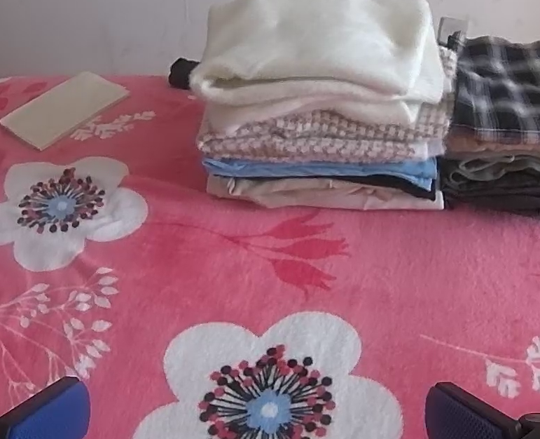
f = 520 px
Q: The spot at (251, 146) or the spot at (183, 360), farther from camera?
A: The spot at (251, 146).
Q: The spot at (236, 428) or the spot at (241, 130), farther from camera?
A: The spot at (241, 130).
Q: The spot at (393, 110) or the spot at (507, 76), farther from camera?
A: The spot at (507, 76).
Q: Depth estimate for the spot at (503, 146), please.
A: 58.5 cm.
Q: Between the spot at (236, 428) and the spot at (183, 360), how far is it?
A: 9.1 cm.
